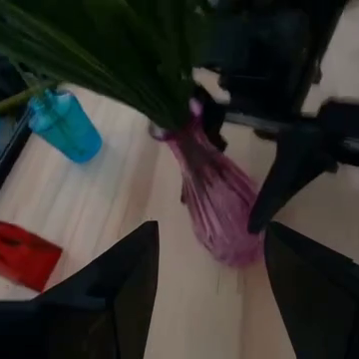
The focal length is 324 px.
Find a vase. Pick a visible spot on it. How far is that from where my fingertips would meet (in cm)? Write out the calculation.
Where the fingertips would meet: pixel (216, 238), depth: about 11.0 cm
Vase: pixel (214, 200), depth: about 22.1 cm
Forward = object depth - fingertip depth = 22.1 - 11.0 = 11.1 cm
Right of the fingertips: about 0.9 cm
Down from the fingertips: about -0.6 cm
Straight-line distance = sqrt(forward^2 + right^2 + down^2) = sqrt(11.1^2 + 0.9^2 + (-0.6)^2) = 11.2 cm
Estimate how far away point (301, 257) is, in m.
0.079
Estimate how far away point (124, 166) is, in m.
0.409
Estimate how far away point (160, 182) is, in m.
0.368
